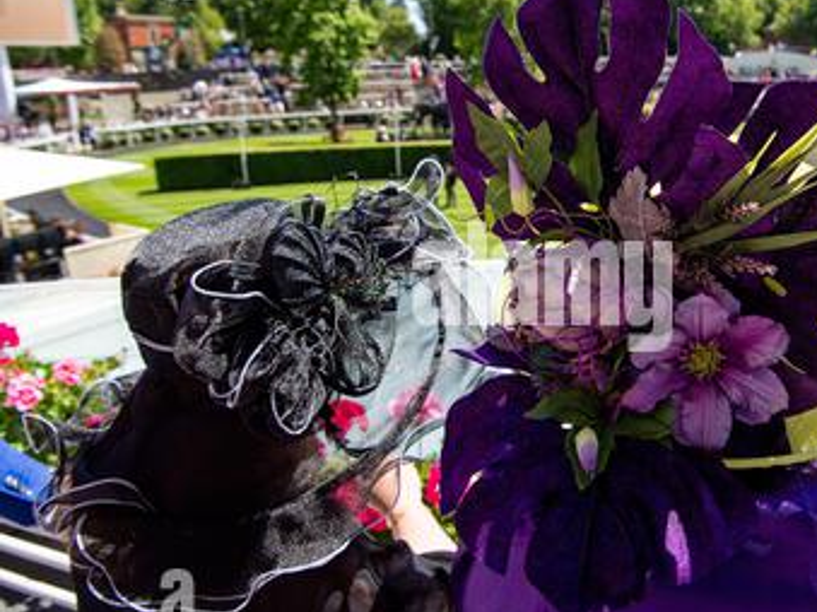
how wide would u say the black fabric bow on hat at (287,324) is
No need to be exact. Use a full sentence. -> The black fabric bow on hat at (287,324) is approximately 0.18 m in width.
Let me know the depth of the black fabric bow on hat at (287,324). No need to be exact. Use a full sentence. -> The distance from the camera to the black fabric bow on hat at (287,324) is 1.04 m.
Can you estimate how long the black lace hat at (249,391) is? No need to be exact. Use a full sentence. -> Measured along its longest side, the black lace hat at (249,391) is about 0.47 m.
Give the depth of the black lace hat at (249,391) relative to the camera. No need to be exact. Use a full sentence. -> The black lace hat at (249,391) is at a depth of 1.01 m.
